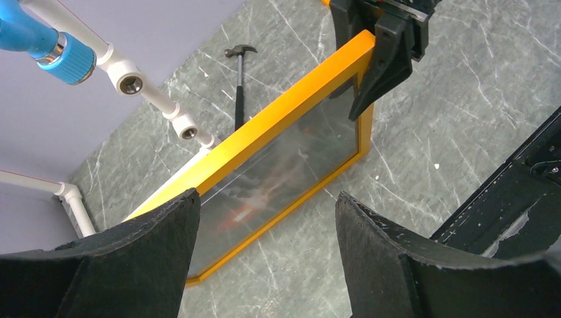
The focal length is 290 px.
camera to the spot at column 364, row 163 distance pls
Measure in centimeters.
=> 55.1 cm.
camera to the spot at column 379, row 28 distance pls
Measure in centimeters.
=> 22.8 cm.
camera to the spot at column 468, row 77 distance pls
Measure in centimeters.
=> 54.4 cm.
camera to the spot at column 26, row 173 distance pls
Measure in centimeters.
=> 68.2 cm.
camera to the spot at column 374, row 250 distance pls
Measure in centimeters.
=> 8.6 cm.
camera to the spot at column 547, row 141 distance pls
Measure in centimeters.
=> 47.3 cm.
